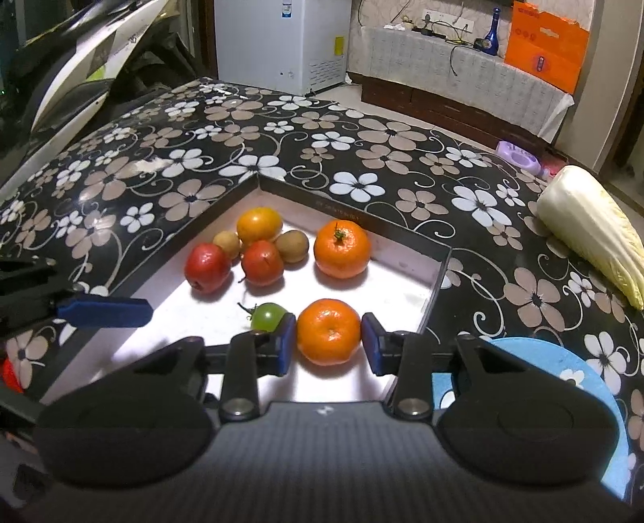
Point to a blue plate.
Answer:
(571, 374)

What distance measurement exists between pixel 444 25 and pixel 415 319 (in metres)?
2.04

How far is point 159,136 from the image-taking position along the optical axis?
40.0cm

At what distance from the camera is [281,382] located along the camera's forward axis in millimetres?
170

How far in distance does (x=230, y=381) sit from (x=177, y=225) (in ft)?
0.78

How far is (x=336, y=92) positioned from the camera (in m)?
1.87

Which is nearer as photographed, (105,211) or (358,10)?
(105,211)

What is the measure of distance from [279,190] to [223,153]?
16.3 centimetres

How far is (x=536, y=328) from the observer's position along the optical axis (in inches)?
7.93

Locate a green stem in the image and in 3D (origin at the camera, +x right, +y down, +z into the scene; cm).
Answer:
[340,237], at (0.9, -0.7, 20.3)

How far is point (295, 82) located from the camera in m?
1.65

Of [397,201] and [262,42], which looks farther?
[262,42]

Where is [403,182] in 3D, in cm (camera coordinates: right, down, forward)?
(8.7, -7.5, 33.1)

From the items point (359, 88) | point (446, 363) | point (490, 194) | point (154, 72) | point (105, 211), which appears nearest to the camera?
point (446, 363)

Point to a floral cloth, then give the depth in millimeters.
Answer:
(193, 141), 383 millimeters

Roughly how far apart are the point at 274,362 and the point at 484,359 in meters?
0.07

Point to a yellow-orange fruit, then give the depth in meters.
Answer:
(259, 225), 0.225 meters

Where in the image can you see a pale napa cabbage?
[592, 229]

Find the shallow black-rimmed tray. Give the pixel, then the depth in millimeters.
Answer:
[439, 270], 200 millimeters

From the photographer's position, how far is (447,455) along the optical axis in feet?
0.13

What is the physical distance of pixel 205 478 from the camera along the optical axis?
1.36 inches

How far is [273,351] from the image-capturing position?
0.10m

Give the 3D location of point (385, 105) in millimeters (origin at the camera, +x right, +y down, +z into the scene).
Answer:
(367, -885, 1693)
